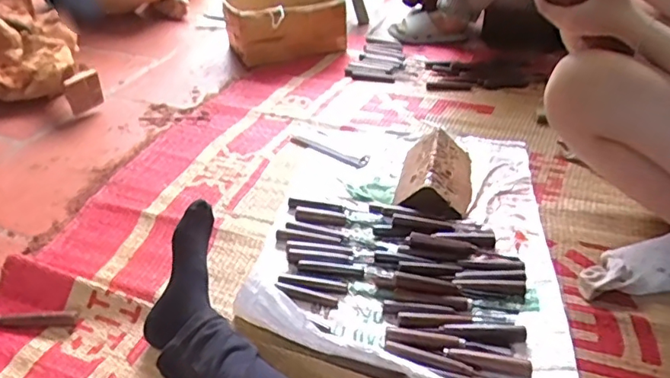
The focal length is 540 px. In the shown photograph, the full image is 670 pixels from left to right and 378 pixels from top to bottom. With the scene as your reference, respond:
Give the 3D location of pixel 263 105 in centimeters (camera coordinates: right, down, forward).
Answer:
(-17.0, -19.7, 127.9)

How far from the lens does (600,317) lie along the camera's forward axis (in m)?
0.777

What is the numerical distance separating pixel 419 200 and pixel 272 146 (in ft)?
1.193

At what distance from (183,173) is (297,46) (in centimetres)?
52.8

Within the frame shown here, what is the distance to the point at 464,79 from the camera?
4.307 ft

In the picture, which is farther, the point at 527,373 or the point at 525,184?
the point at 525,184

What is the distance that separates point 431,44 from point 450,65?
106mm

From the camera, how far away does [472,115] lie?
123.4 cm

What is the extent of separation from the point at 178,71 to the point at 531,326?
108.6 cm

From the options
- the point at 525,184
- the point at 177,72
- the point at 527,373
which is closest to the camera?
the point at 527,373

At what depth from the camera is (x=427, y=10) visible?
1.479 meters

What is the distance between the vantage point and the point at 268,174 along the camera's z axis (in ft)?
3.551

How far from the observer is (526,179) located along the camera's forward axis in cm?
104.6

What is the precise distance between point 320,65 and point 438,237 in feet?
2.369

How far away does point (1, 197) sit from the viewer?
40.65 inches

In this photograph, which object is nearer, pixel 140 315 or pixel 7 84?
pixel 140 315

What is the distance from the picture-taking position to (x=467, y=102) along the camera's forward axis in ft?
4.202

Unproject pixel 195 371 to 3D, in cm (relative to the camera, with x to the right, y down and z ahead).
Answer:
(-17.1, 22.3, 66.3)

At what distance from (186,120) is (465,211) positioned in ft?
2.190

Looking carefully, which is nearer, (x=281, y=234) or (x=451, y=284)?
(x=451, y=284)

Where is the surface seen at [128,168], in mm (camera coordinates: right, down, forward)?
(-412, -40, 1079)

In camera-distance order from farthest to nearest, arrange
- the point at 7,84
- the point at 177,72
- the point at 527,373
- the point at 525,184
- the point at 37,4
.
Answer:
the point at 37,4
the point at 177,72
the point at 7,84
the point at 525,184
the point at 527,373

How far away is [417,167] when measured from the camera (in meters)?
1.025
